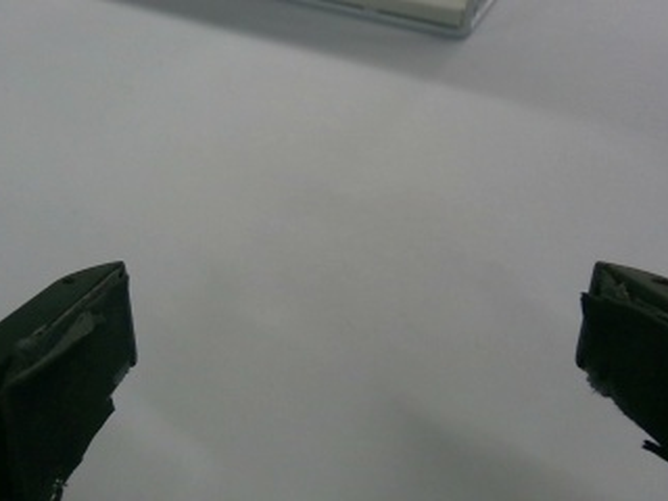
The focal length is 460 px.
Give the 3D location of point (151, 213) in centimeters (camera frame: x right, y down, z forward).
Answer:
(-8.1, -1.6, 19.7)

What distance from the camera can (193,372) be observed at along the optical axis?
0.507 ft

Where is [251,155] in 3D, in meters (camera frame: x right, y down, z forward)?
(-0.039, -0.045, 0.215)

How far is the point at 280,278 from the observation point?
174 mm

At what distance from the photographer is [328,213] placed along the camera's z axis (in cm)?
19.1

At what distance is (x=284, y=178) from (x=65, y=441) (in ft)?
0.502

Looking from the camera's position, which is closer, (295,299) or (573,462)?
(573,462)

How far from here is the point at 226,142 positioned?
0.725 feet

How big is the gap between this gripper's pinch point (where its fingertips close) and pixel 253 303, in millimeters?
67

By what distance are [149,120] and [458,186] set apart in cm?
16.1

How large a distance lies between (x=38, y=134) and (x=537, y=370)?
0.260 m

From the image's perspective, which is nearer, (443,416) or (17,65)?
(443,416)

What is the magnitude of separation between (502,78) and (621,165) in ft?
0.243

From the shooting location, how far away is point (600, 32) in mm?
252

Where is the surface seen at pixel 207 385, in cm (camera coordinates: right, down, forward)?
(-4.3, 4.6, 15.2)

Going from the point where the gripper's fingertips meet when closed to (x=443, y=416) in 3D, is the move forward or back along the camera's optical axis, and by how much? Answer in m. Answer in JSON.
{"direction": "forward", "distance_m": 0.029}

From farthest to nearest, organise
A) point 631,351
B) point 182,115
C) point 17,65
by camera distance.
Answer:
point 17,65 → point 182,115 → point 631,351

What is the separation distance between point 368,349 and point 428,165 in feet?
0.297

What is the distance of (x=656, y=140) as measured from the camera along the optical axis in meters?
0.202

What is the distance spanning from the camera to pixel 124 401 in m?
0.150

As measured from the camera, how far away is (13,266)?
0.185m

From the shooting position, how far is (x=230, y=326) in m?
0.164

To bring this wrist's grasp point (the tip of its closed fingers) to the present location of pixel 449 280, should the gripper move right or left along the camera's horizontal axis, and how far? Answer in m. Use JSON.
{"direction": "right", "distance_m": 0.039}

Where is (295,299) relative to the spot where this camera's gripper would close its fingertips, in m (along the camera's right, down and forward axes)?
(-0.018, 0.012, 0.056)

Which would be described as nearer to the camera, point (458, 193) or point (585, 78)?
point (458, 193)

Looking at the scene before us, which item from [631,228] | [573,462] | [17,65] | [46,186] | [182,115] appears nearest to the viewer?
[573,462]

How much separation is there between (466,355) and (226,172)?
5.15 inches
